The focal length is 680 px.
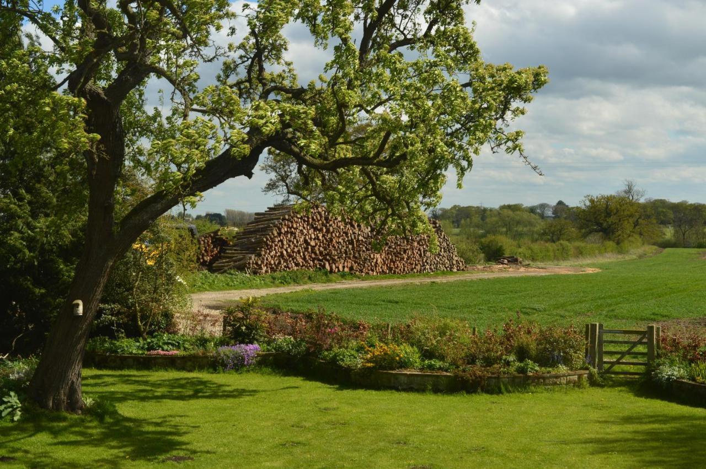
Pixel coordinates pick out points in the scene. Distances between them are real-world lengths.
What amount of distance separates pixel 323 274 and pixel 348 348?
20.8 metres

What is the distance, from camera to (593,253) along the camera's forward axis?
69.4 m

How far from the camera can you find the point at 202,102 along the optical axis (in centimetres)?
1159

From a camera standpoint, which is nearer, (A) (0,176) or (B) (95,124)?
(B) (95,124)

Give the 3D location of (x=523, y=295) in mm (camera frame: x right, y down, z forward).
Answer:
(7813, 2802, 31125)

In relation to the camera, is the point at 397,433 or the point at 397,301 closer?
the point at 397,433

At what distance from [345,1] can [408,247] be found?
30.8m

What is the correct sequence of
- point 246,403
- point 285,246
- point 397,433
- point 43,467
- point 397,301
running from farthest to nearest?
point 285,246, point 397,301, point 246,403, point 397,433, point 43,467

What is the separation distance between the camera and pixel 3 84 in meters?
12.7

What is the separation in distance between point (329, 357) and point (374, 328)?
1732 millimetres

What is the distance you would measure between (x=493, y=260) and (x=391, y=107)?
4931 cm

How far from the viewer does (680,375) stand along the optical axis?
13055 mm

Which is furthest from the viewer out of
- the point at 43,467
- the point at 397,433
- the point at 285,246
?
the point at 285,246

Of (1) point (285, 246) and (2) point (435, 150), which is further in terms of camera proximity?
(1) point (285, 246)

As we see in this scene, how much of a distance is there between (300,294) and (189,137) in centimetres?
1913

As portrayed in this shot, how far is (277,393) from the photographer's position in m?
13.0

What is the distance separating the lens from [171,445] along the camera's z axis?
9500mm

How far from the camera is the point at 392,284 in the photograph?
116ft

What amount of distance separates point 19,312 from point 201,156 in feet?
28.4

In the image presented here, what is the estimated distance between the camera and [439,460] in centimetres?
882

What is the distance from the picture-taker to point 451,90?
11.2 meters

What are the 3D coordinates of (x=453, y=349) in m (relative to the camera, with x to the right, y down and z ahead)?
(2.05, 2.35, 13.92)

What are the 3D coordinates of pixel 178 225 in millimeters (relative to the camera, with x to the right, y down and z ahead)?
(-4645, -249, 18094)
